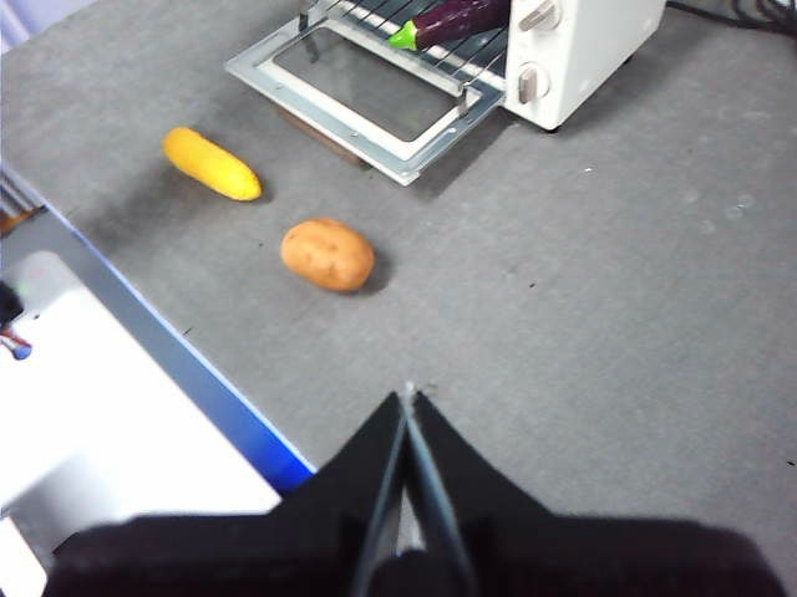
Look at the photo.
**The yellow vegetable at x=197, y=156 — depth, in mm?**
598

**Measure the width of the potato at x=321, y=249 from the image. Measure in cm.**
6.0

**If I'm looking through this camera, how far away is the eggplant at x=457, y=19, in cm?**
56.6

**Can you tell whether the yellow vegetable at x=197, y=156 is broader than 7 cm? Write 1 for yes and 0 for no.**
0

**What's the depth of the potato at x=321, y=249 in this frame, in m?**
0.506

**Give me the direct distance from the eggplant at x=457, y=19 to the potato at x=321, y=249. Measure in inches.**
10.8

